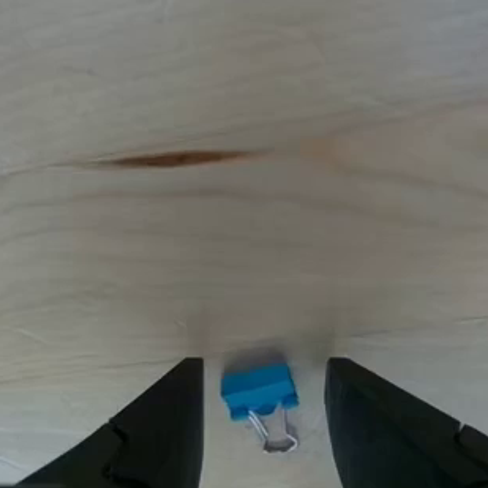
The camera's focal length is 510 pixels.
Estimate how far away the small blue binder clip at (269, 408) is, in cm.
11.6
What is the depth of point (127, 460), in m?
0.062
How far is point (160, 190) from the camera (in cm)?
10.0
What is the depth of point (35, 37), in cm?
8.9
